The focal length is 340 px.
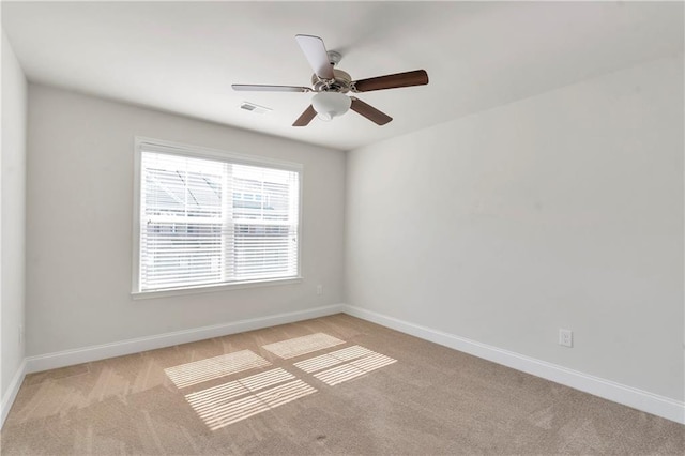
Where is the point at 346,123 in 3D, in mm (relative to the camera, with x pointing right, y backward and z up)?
(42, -3844, 1175)

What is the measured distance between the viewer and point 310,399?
2.52 metres

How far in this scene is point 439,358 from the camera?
11.1 ft

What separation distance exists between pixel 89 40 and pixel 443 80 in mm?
2543

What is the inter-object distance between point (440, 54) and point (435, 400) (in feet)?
8.20

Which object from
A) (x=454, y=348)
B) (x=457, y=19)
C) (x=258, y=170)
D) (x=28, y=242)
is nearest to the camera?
(x=457, y=19)

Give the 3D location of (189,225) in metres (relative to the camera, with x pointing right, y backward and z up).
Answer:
(-1.68, -3.76, 0.03)

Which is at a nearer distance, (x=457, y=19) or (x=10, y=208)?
(x=457, y=19)

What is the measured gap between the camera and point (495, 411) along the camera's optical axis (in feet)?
7.82

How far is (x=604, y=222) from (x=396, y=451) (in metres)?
2.29

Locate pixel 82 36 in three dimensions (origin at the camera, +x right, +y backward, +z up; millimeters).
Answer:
(-1671, -2197, 1230)

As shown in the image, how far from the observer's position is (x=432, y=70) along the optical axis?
8.58 ft

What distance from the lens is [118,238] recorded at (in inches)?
131

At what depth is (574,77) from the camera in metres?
2.70

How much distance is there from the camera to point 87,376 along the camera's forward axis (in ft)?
9.37

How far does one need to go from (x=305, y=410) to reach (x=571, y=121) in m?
3.09

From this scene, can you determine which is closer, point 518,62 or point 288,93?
point 518,62

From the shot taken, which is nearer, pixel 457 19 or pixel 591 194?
pixel 457 19

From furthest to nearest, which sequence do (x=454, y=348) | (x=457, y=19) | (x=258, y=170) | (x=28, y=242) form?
1. (x=258, y=170)
2. (x=454, y=348)
3. (x=28, y=242)
4. (x=457, y=19)

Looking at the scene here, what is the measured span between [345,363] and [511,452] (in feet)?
5.18

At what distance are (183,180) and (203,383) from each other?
2118 mm

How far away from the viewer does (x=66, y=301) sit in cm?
306

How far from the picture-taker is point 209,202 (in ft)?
12.8
